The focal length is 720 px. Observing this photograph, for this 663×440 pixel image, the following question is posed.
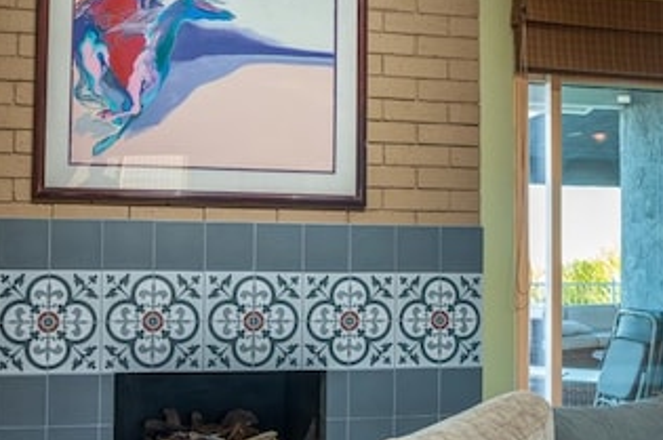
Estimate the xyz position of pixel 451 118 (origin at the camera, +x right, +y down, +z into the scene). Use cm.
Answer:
(49, -42, 313)

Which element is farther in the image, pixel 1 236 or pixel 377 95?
pixel 377 95

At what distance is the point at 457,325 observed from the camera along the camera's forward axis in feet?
10.1

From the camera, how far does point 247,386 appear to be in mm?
3076

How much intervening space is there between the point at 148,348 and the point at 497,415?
1413 millimetres

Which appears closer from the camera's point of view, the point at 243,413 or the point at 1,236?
the point at 1,236

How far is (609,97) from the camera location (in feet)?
11.5

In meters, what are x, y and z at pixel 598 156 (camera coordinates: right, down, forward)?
(1.18, -0.28, 3.49)

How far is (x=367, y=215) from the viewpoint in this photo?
117 inches

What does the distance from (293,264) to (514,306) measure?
103cm

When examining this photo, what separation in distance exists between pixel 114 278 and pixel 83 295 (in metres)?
0.13

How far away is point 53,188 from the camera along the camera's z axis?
258 cm

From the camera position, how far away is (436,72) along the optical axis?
311 cm

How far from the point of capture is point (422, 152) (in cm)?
308

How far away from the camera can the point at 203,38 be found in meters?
2.77

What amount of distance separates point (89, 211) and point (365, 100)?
1.18 metres

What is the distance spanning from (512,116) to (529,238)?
535 mm

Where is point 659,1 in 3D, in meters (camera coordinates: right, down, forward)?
(1.44, -0.97, 3.50)

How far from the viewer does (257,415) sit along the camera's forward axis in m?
3.08

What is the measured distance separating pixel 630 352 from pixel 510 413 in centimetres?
197
